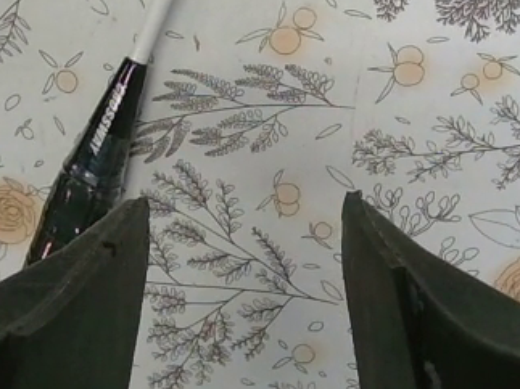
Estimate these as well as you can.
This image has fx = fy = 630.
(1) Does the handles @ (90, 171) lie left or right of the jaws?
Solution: left
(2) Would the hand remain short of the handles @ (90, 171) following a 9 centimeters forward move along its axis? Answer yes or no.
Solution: no
